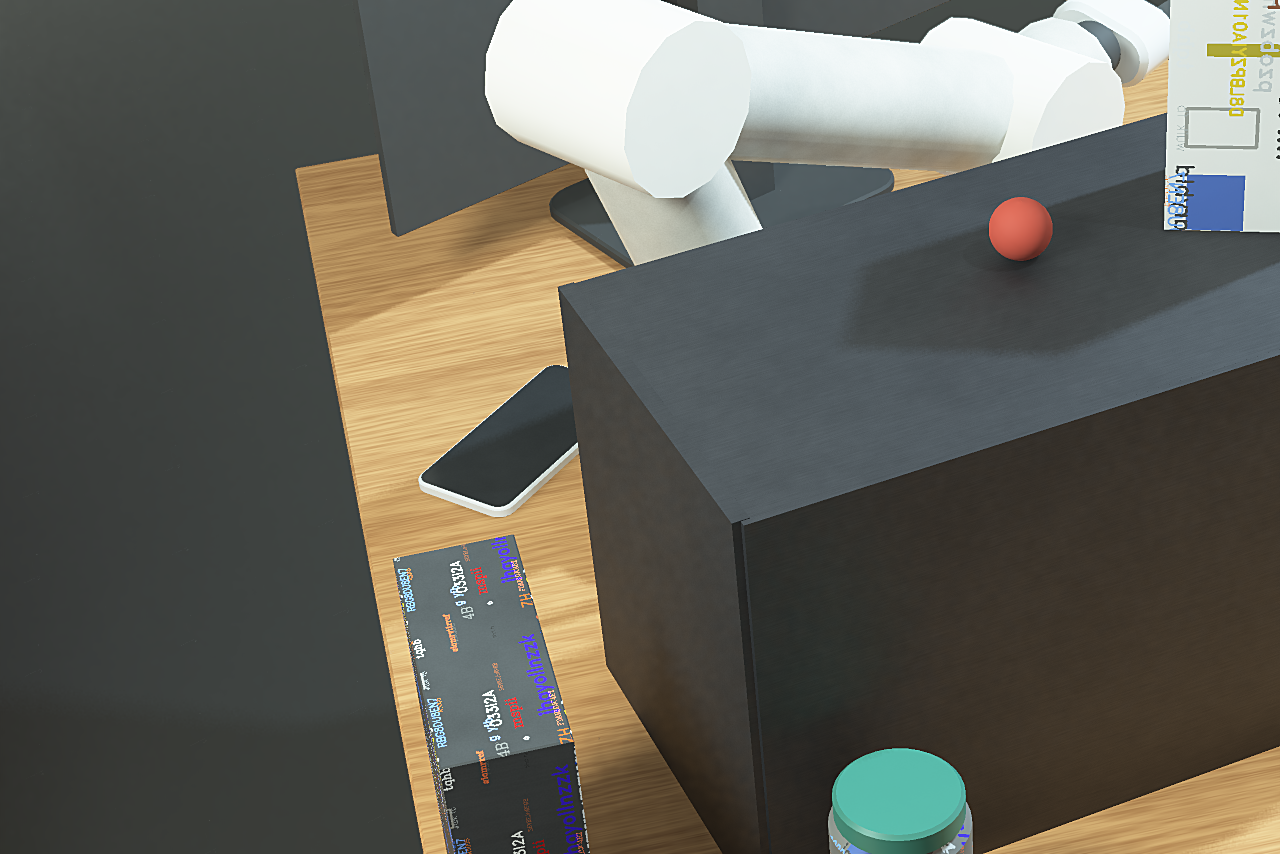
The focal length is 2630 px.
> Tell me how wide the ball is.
The ball: about 0.03 metres.
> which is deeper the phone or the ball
The farther one is the phone.
